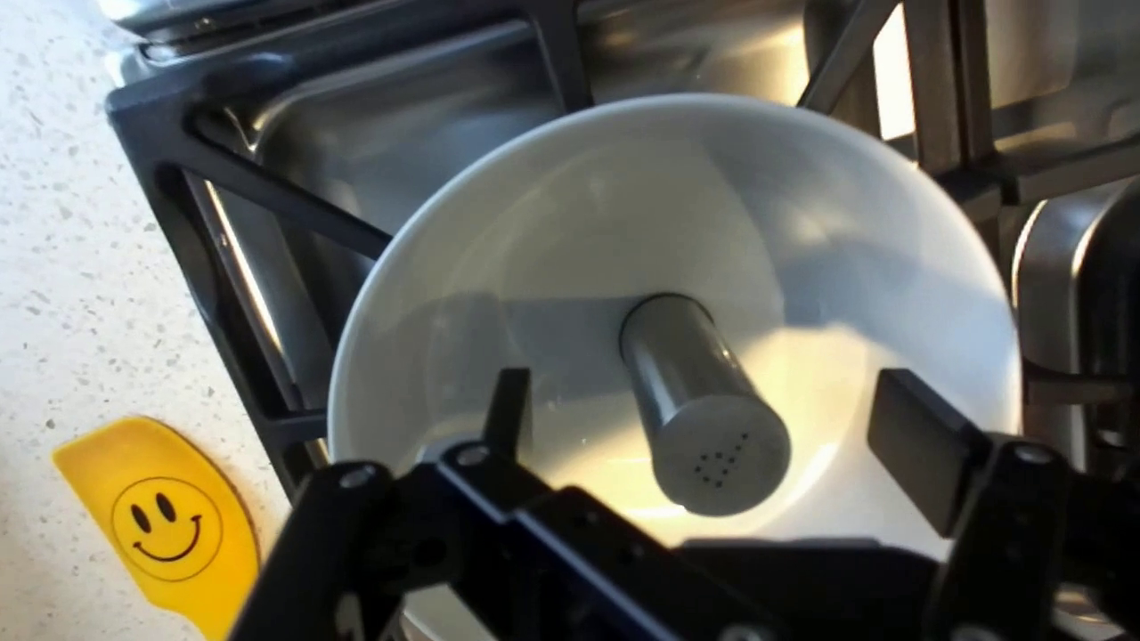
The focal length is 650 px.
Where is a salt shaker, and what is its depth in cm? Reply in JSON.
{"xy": [690, 382], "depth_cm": 15.7}
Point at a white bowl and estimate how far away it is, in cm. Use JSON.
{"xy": [580, 196], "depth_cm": 20.1}
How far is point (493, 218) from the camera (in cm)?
19.5
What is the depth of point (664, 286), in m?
0.221
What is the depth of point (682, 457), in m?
0.152
